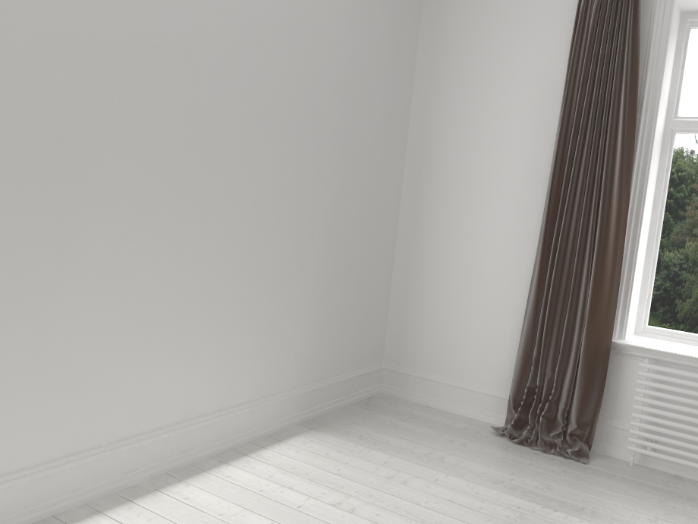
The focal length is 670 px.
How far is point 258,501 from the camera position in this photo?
2.87 meters

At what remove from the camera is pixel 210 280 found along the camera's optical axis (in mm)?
3162

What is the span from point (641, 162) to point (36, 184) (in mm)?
3144

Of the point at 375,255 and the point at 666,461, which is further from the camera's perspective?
the point at 375,255

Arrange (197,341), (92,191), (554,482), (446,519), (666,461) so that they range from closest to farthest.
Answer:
1. (92,191)
2. (446,519)
3. (197,341)
4. (554,482)
5. (666,461)

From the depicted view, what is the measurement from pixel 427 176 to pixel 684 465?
7.51 ft

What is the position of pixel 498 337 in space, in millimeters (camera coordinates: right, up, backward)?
(947, -480, -4297)

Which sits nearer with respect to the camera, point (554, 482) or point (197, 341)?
point (197, 341)

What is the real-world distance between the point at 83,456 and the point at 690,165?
362 centimetres

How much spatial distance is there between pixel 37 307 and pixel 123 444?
0.76 m

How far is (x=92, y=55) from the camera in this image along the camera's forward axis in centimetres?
247

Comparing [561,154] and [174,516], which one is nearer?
[174,516]

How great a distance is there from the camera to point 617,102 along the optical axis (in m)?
3.80

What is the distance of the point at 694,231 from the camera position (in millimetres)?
4017

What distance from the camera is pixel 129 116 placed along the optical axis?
2648 millimetres

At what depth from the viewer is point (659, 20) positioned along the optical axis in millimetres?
3769

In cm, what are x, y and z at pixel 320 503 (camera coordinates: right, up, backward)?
(-12, -105, -292)

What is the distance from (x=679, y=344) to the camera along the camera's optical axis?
3.97 metres

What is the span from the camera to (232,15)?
3051mm

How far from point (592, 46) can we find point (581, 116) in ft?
1.30

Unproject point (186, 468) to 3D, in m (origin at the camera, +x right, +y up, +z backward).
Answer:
(-0.76, -0.97, -3.12)

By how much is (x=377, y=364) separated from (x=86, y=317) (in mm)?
2452

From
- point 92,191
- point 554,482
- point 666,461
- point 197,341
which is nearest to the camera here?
point 92,191
